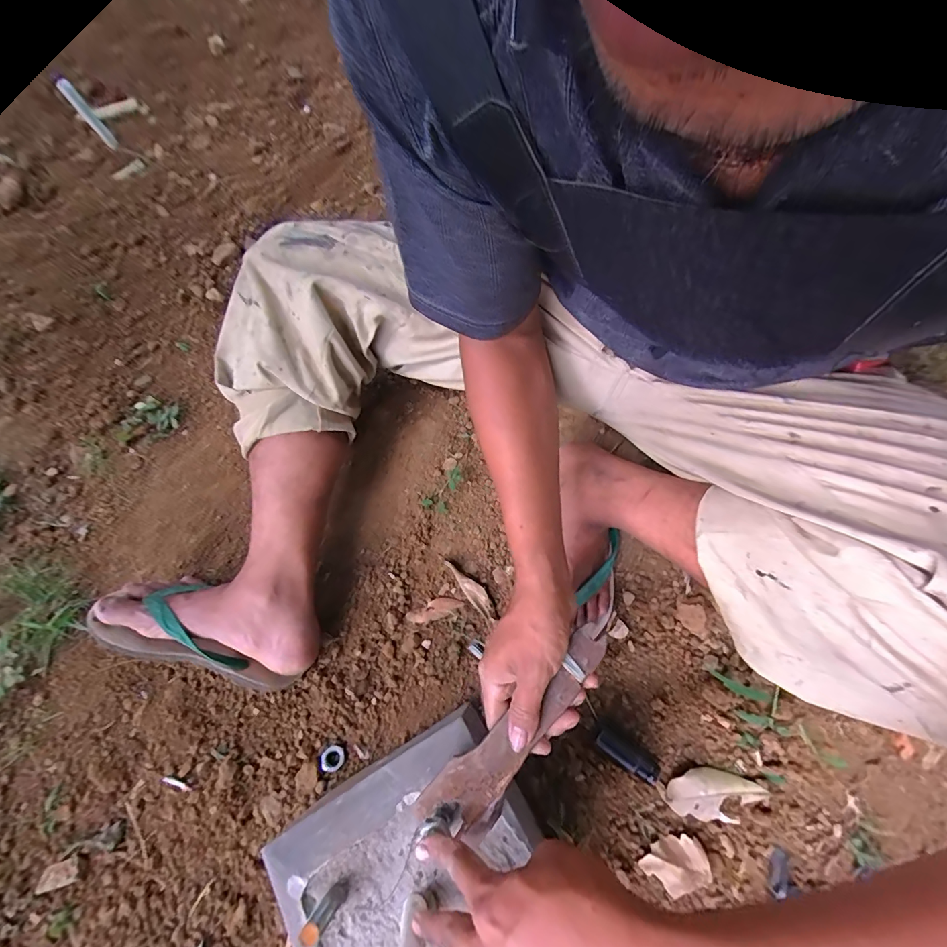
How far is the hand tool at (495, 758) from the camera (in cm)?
35.3
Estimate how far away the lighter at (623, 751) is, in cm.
48.5
